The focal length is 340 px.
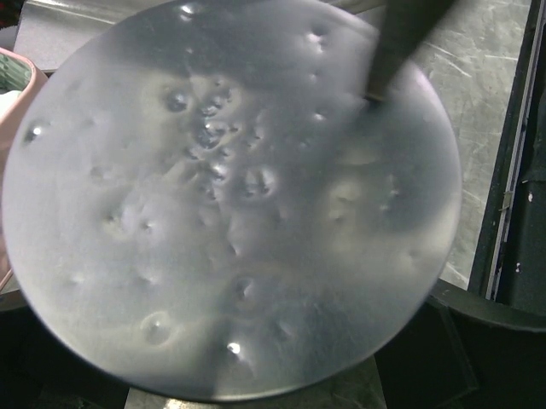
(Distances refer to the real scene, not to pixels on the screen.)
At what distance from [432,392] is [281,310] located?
0.052 m

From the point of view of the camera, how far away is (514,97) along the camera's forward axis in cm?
18.4

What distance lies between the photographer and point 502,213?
161mm

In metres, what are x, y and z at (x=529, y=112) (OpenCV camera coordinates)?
(0.141, -0.051, 0.181)

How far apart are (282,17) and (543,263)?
0.521ft

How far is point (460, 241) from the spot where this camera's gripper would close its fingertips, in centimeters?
9.4

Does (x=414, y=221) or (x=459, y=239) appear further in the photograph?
(x=459, y=239)

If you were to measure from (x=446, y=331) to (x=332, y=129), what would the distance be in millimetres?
49

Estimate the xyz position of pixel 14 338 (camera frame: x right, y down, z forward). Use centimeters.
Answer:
(-4.9, 2.5, 6.3)

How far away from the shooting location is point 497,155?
0.172 meters

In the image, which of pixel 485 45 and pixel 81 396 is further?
pixel 485 45

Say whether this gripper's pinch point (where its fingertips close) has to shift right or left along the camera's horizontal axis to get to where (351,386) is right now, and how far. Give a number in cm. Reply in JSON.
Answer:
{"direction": "right", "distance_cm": 3.8}

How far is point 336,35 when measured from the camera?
0.069 m

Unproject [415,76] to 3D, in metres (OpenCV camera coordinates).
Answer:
(0.029, -0.026, 0.067)

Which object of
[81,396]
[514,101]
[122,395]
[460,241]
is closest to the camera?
[81,396]

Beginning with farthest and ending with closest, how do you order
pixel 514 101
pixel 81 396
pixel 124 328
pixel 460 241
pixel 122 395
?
pixel 514 101, pixel 460 241, pixel 122 395, pixel 81 396, pixel 124 328

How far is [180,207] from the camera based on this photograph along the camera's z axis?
0.057 meters

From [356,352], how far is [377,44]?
59 millimetres

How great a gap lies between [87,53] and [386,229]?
6.7 cm

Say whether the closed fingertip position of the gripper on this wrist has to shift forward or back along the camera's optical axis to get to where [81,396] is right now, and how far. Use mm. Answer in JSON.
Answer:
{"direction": "back", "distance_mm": 63}

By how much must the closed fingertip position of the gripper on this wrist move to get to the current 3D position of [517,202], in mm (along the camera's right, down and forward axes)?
(127, -20, 13)

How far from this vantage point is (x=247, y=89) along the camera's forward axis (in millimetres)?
65

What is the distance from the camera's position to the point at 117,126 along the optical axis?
0.061m

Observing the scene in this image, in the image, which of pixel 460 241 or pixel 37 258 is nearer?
pixel 37 258

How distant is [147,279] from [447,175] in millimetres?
55

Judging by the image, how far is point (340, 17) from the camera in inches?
2.76

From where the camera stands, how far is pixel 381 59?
0.067m
